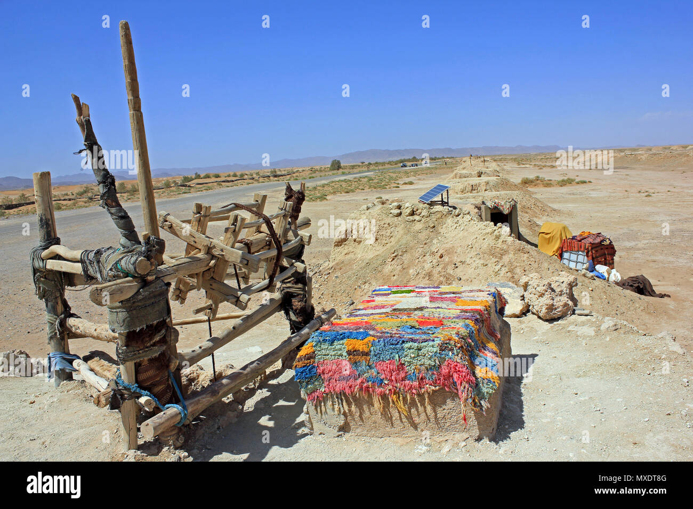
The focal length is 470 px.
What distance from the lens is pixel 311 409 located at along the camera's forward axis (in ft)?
15.0

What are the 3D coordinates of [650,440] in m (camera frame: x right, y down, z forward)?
(2.73, 1.67, 4.20)

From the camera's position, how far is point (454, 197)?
59.5 ft

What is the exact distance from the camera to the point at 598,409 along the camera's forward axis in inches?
190

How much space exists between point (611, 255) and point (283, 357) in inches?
381

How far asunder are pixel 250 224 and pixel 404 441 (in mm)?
2902

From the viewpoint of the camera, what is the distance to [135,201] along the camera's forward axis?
33.3 metres

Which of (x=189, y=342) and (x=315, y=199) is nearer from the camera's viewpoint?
(x=189, y=342)

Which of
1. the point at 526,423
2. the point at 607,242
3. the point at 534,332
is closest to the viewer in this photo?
the point at 526,423

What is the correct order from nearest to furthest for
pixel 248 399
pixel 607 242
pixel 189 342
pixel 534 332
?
pixel 248 399, pixel 534 332, pixel 189 342, pixel 607 242

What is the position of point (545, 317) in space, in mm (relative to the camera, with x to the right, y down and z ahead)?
(3184, 1010, 7469)

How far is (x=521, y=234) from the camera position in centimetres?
1695

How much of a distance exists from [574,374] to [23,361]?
286 inches

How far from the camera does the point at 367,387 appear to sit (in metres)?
4.33

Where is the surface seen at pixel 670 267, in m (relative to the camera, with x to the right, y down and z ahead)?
(9.03, 0.36, 13.01)

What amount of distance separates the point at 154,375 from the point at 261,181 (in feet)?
171

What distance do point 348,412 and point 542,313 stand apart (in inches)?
172

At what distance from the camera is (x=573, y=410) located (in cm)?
486

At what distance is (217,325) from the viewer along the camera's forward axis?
9570mm

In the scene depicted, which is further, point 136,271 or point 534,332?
point 534,332

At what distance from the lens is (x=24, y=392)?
5629mm

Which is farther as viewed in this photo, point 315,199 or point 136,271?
point 315,199

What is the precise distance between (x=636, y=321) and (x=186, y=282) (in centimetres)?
787
